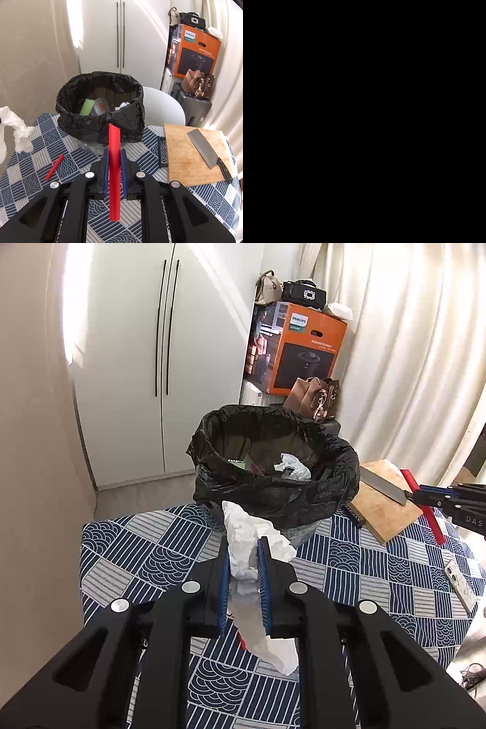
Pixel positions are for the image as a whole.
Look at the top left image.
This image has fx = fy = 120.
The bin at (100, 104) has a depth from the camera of 0.39 meters.
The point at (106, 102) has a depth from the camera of 0.41 meters.
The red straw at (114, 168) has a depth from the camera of 0.11 meters.
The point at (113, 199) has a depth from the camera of 0.11 meters.
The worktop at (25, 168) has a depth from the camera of 0.28 meters.
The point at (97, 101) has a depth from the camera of 0.39 meters.
